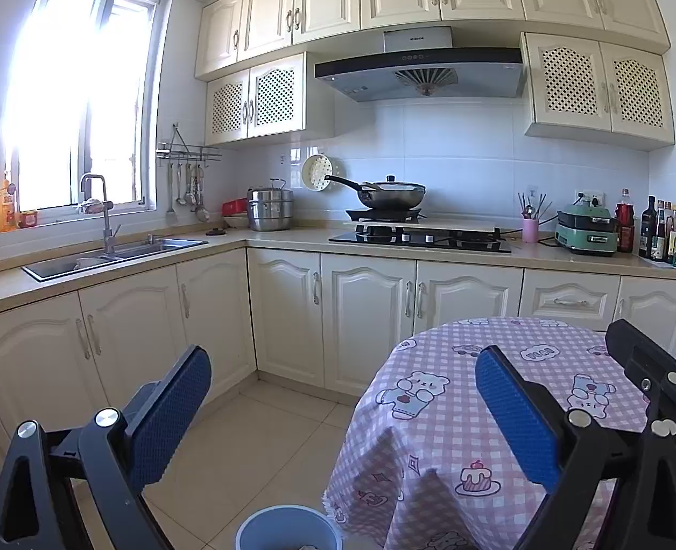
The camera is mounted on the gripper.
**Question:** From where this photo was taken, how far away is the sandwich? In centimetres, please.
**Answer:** not in the image

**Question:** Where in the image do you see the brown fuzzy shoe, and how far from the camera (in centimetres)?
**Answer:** no brown fuzzy shoe in view

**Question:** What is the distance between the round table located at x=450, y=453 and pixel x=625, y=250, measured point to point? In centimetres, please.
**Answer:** 145.4 centimetres

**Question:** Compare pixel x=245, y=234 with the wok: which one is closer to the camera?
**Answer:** the wok

